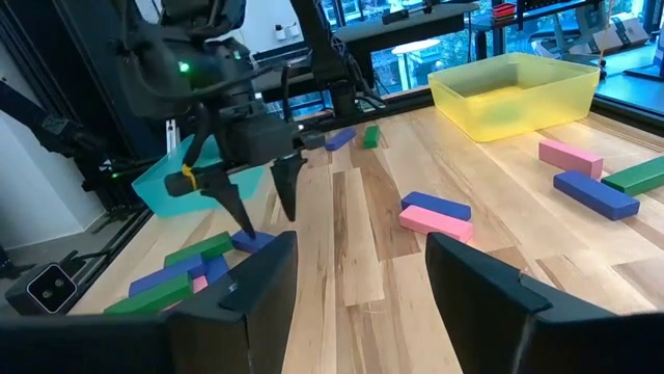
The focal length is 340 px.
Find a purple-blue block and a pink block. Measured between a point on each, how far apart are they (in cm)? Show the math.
Purple-blue block: pixel (192, 266), depth ≈ 35.1 cm
Pink block: pixel (420, 219), depth ≈ 35.1 cm
Difference across the image ≈ 24.3 cm
Depth difference = 35.1 - 35.1 = 0.0 cm
Distance = √(difference across the image² + depth difference²) = √(24.3² + 0.0²) = 24.3 cm
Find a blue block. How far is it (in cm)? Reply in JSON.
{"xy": [614, 204], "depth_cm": 30.2}
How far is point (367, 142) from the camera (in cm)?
59.9
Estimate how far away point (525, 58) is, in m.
0.662
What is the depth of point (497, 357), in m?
0.070
